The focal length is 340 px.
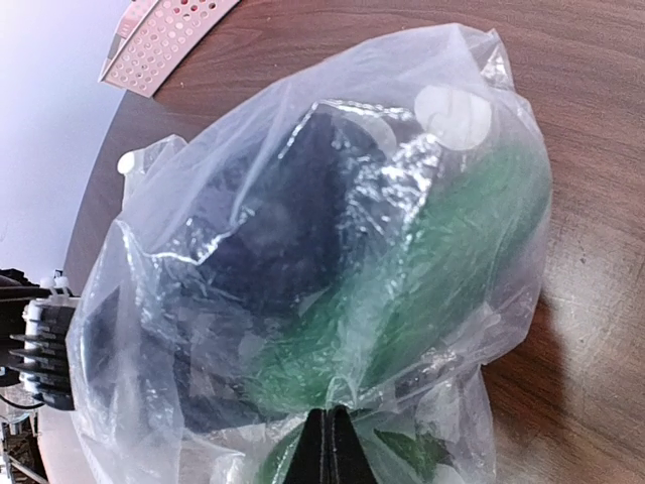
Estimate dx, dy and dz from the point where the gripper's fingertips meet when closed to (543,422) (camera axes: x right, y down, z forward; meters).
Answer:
(0.086, 0.020, 0.013)

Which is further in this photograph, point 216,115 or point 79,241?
point 79,241

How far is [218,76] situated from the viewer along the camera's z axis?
30.4cm

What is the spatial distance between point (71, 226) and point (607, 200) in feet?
2.620

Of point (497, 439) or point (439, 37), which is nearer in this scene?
point (497, 439)

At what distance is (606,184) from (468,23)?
120mm

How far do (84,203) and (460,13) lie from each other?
63.2cm

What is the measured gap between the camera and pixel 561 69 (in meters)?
0.126

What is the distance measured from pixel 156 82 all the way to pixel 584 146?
18.43 inches

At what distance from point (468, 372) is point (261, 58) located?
0.918 feet

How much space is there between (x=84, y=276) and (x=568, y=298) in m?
0.570

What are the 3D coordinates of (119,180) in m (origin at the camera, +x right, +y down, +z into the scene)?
(-0.286, -0.081, 0.406)

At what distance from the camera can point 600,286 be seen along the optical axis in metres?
0.105

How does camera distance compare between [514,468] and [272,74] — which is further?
[272,74]

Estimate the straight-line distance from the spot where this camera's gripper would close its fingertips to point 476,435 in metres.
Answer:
0.075

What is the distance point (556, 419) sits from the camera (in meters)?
0.103

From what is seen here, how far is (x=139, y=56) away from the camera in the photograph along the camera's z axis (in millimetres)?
341

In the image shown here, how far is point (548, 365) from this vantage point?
111mm

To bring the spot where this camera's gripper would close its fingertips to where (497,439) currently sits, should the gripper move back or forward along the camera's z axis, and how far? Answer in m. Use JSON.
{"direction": "forward", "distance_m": 0.022}

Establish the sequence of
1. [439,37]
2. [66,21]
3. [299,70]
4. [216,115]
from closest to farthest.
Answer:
1. [439,37]
2. [299,70]
3. [216,115]
4. [66,21]

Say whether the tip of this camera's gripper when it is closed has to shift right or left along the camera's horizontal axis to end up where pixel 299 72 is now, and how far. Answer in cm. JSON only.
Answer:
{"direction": "left", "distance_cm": 2.2}

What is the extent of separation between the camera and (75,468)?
377 millimetres

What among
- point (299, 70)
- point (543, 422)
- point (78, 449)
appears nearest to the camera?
point (543, 422)

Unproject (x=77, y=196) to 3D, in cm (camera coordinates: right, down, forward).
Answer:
(-50.3, -8.8, 55.6)

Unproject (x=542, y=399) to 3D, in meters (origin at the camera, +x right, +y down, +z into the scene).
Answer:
(0.087, 0.064, 0.109)

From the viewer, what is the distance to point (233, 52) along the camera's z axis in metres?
0.301

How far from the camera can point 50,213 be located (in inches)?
20.94
